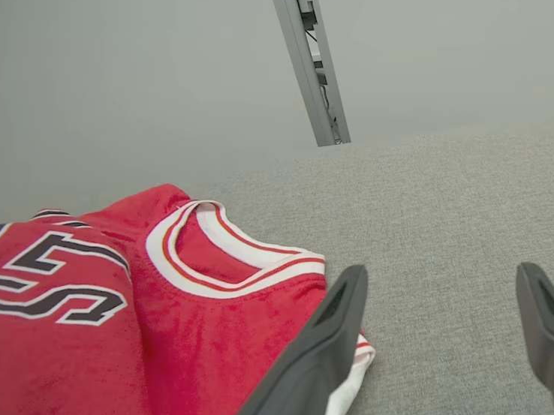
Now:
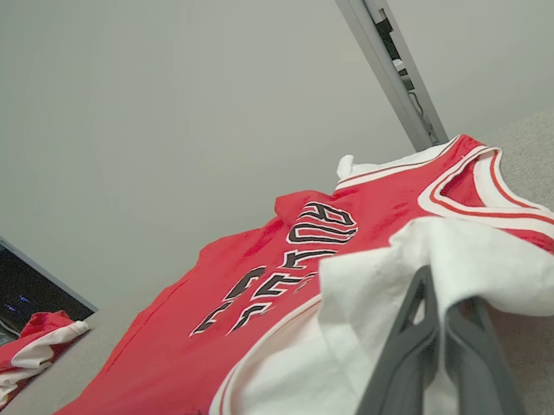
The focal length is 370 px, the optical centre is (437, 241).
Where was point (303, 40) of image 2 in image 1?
[223, 3]
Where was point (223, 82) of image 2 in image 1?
[120, 16]
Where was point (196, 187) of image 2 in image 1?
[52, 120]
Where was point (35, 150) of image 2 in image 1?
out of view
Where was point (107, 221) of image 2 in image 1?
out of view
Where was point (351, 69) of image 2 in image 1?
[267, 46]
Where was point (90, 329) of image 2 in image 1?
out of view
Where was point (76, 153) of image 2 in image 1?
out of view
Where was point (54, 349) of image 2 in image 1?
out of view
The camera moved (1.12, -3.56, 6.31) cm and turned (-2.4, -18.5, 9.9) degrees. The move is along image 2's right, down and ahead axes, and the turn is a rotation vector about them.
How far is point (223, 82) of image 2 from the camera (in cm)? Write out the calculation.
In image 1: (120, 16)
Lens distortion: too large to triangulate
Depth ~ 63.2 cm
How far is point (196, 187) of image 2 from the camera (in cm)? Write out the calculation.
In image 1: (52, 120)
Lens distortion: too large to triangulate
Depth ~ 74.7 cm
